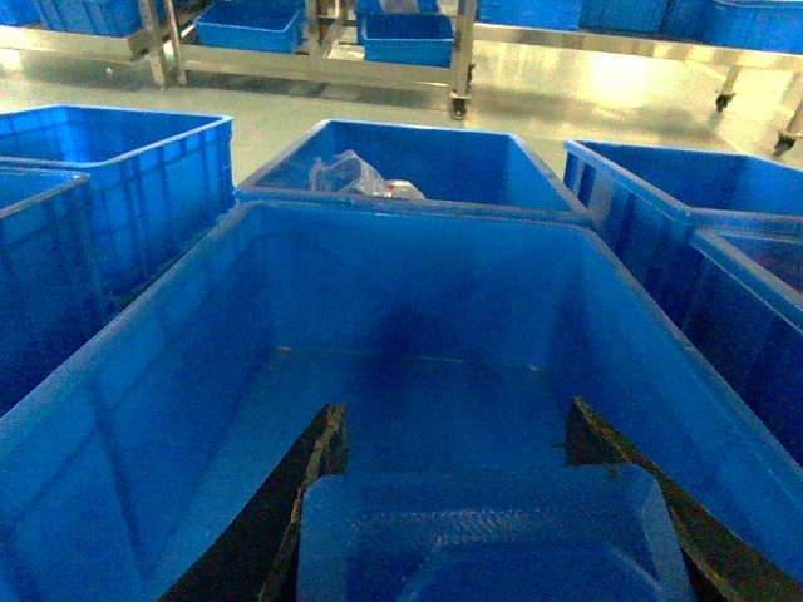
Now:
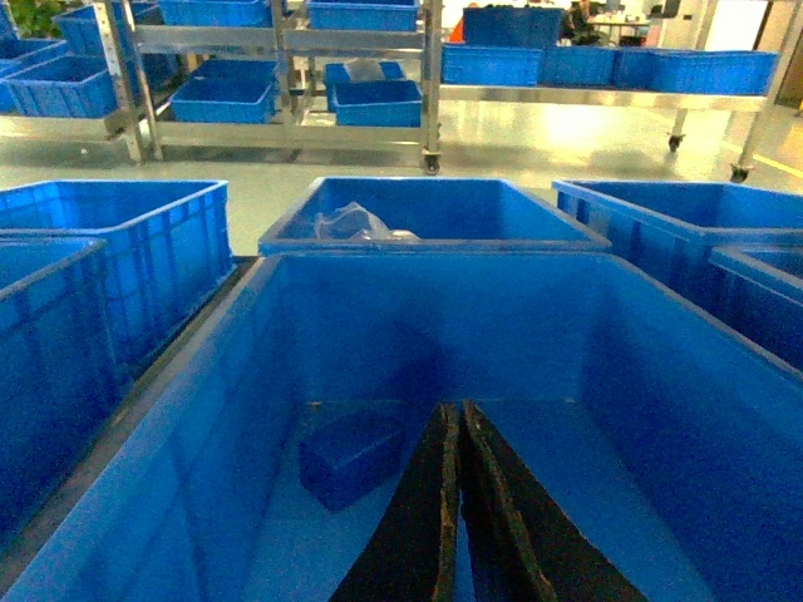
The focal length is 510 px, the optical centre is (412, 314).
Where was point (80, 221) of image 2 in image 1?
[89, 148]
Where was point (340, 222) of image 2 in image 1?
[337, 169]
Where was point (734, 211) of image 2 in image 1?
[752, 188]
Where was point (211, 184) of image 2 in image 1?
[215, 120]
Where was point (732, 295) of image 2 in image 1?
[704, 280]
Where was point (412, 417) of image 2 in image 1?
[374, 371]
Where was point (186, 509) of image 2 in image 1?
[106, 446]
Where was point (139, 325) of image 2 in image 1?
[129, 258]
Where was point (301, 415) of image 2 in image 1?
[269, 360]
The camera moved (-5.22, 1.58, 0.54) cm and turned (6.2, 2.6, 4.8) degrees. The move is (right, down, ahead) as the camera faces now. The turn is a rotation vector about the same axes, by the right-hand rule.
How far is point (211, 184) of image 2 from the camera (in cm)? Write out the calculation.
In image 1: (215, 120)
Lens distortion: small
With the camera's turn undone = (215, 120) rotated by (-6.2, -2.6, -4.8) degrees = (182, 195)
Parallax in x = 182 − 211 = -29 px
Pixels from centre = 182 − 412 = -230 px
Depth = (focal length × move right − pixels from centre × move ahead) / parallax = (510 × (-5.22) − (-230) × 0.54) / (-29) = (-2662.2 − (-124.2)) / (-29) = -2538 / (-29) = 87.5 cm
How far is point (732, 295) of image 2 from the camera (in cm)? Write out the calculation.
In image 1: (704, 280)
Lens distortion: small
With the camera's turn undone = (704, 280) rotated by (-6.2, -2.6, -4.8) degrees = (672, 313)
Parallax in x = 672 − 732 = -60 px
Pixels from centre = 672 − 412 = 260 px
Depth = (focal length × move right − pixels from centre × move ahead) / parallax = (510 × (-5.22) − 260 × 0.54) / (-60) = (-2662.2 − 140.4) / (-60) = -2802.6 / (-60) = 46.7 cm
